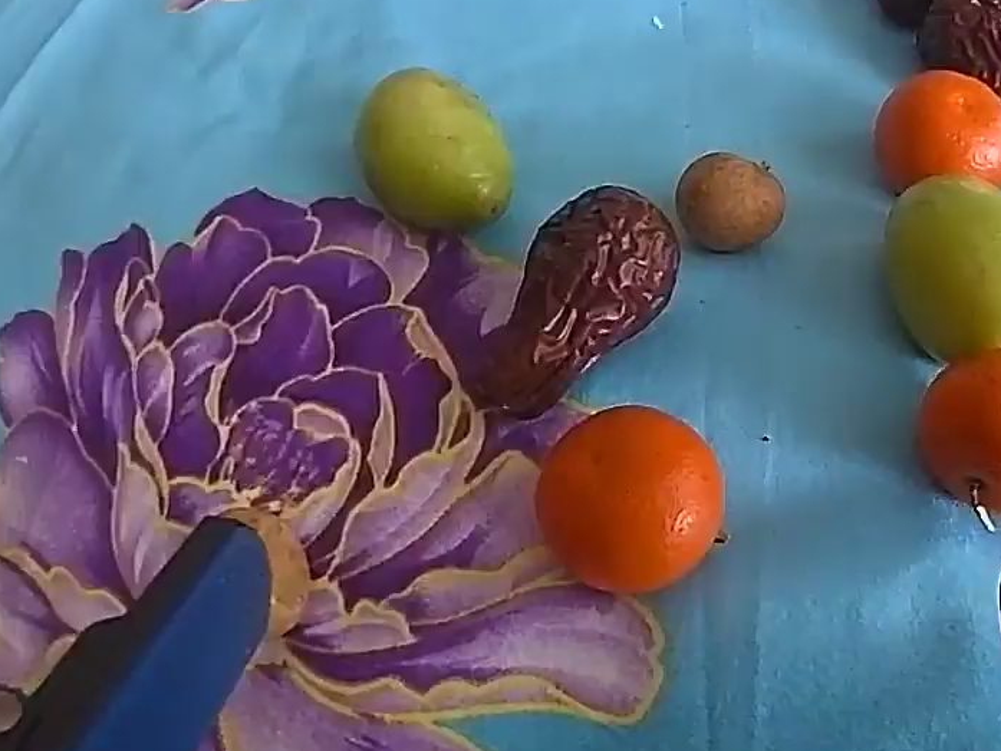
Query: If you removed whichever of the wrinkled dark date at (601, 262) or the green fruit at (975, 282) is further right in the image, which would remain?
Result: the wrinkled dark date
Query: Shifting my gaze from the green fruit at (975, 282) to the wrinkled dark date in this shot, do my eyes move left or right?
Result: left
